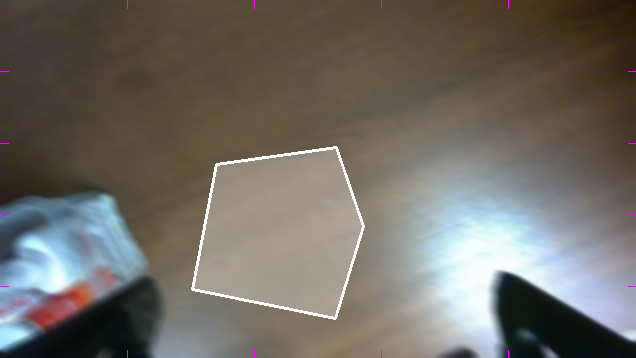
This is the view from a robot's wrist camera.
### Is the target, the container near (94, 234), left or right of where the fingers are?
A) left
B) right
A)

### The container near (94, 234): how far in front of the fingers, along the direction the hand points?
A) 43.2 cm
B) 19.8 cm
B)

